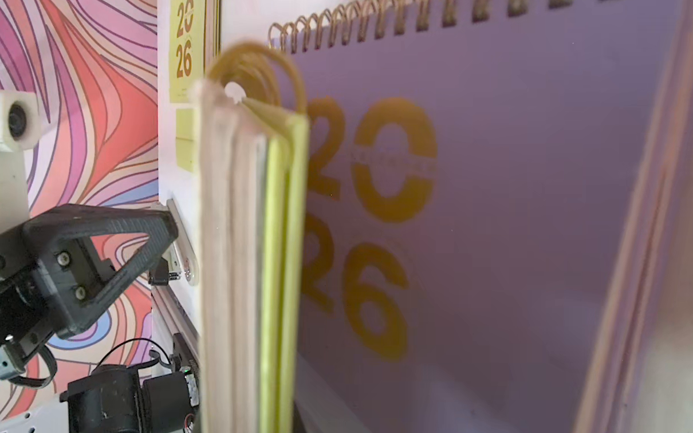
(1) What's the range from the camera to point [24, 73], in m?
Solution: It's roughly 0.512m from the lens.
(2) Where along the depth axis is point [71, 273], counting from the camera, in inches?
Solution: Approximately 7.8in.
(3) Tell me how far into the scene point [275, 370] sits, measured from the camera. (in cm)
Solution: Around 6.7cm.
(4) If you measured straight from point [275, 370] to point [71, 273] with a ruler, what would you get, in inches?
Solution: That's roughly 7.8in.
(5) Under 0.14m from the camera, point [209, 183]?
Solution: Yes
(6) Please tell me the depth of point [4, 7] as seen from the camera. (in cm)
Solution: Point [4, 7] sits about 47.8cm away.
